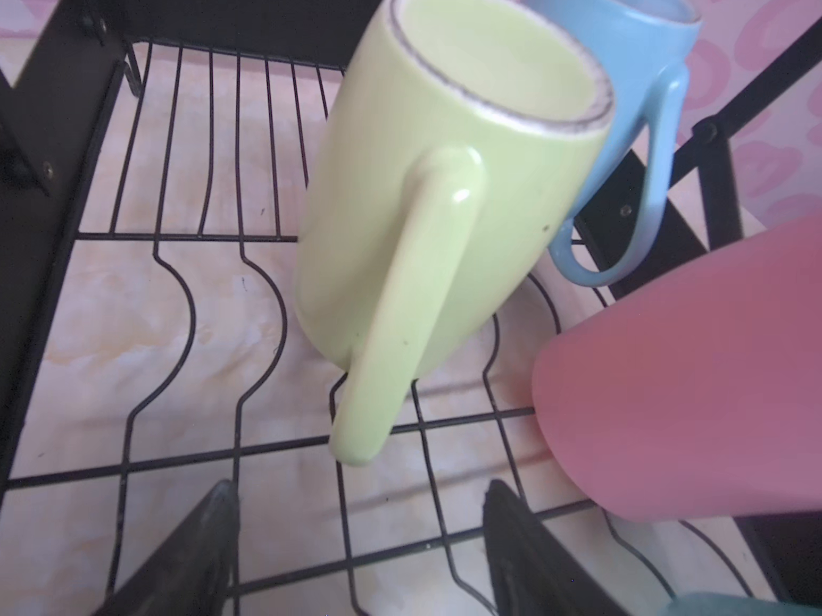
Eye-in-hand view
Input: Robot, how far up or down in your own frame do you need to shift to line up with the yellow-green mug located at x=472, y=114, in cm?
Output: 8.6 cm up relative to the gripper axis.
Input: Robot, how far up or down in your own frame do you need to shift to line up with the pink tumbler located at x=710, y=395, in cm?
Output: 1.9 cm up relative to the gripper axis.
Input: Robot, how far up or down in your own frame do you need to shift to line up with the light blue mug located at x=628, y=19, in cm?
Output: 11.2 cm up relative to the gripper axis.
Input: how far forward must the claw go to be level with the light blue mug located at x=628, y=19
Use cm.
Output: That'd be 8.4 cm.
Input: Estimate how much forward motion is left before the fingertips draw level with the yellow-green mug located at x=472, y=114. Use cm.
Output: The yellow-green mug located at x=472, y=114 is 1.4 cm ahead.
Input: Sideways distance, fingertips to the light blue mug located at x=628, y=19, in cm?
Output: 9.1 cm right to line up with the light blue mug located at x=628, y=19.
